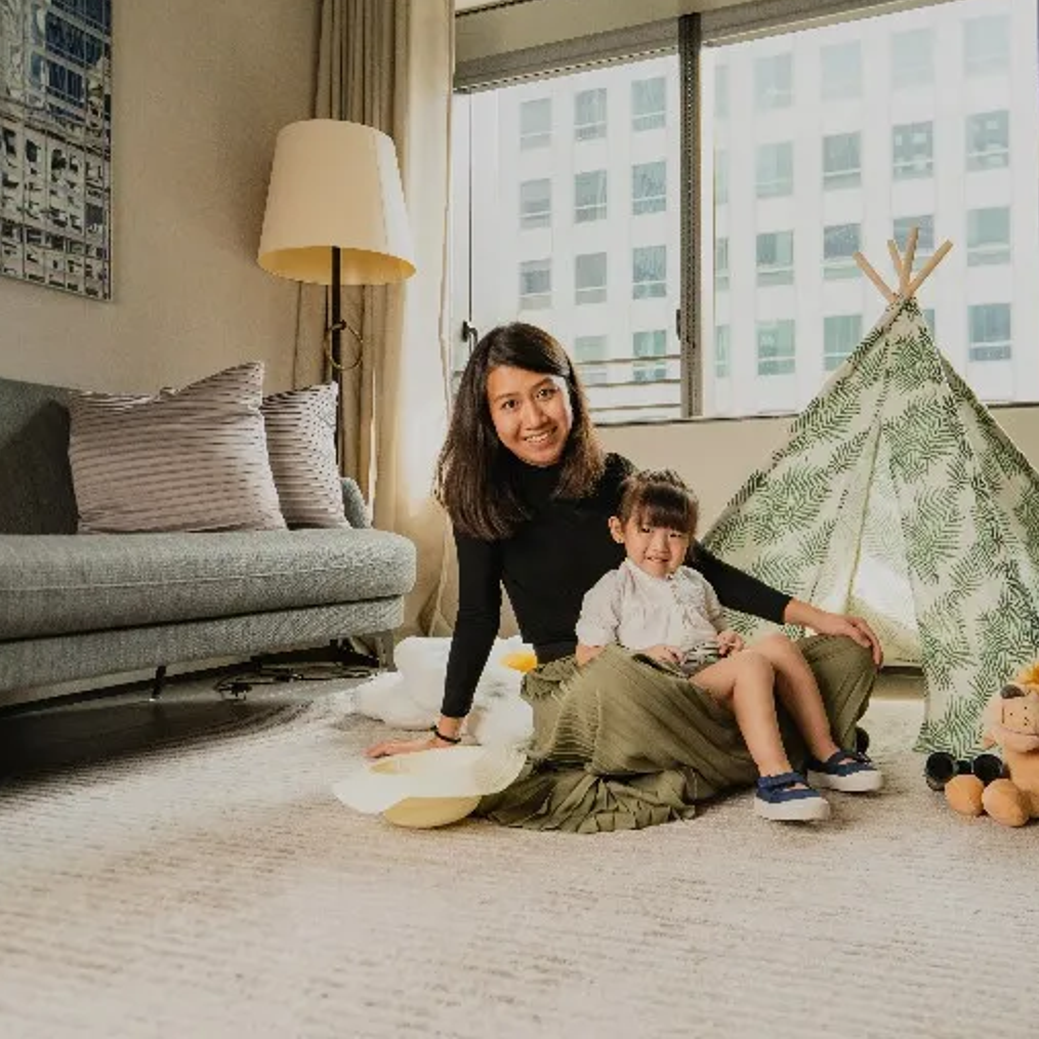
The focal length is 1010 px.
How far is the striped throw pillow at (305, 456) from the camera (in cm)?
261.1
